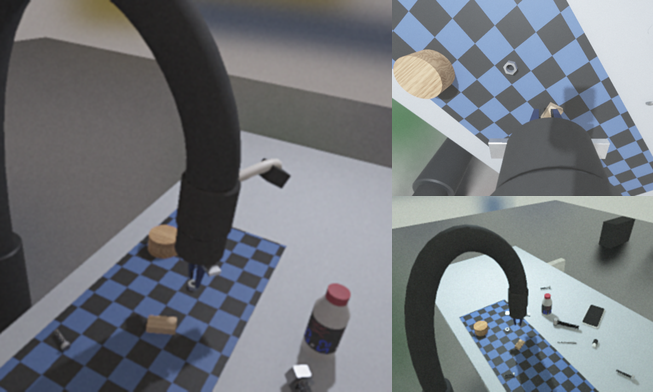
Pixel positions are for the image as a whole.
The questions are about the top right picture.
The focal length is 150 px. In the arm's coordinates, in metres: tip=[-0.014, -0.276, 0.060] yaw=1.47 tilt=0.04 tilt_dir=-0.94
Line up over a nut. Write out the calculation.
Nut: at (508, 70)
Going straight down, the gripper lands at: (544, 86)
Gap right in the image ≈ -0.052 m
Gap up in the image ≈ 0.026 m
Image right, in the arm's axes = (cos(yaw), sin(yaw)) = (cos(1.47), sin(1.47)) = (0.101, 0.995)
Image up, in the arm's axes = (-sin(yaw), cos(yaw)) = (-0.995, 0.101)
Move = gap right · image right + gap up · image up = -0.052 · (0.101, 0.995) + 0.026 · (-0.995, 0.101) = (-0.031, -0.049) m
New position = tip + move = (-0.014, -0.276) + (-0.031, -0.049) = (-0.045, -0.325) m
Distance to move = √((-0.031)² + (-0.049)²) = 0.058 m
Lined up before the move (within 0.02 m)? 0.058 ≥ 0.02, so no
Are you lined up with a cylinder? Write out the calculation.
Cylinder: at (424, 73)
Going straight down, the gripper lands at: (544, 86)
Gap right in the image ≈ -0.148 m
Gap up in the image ≈ 0.030 m
Image right, in the arm's axes = (cos(yaw), sin(yaw)) = (cos(1.47), sin(1.47)) = (0.101, 0.995)
Image up, in the arm's axes = (-sin(yaw), cos(yaw)) = (-0.995, 0.101)
Move = gap right · image right + gap up · image up = -0.148 · (0.101, 0.995) + 0.030 · (-0.995, 0.101) = (-0.045, -0.144) m
New position = tip + move = (-0.014, -0.276) + (-0.045, -0.144) = (-0.059, -0.420) m
Distance to move = √((-0.045)² + (-0.144)²) = 0.151 m
Lined up (within 0.02 m)? 0.151 ≥ 0.02, so no
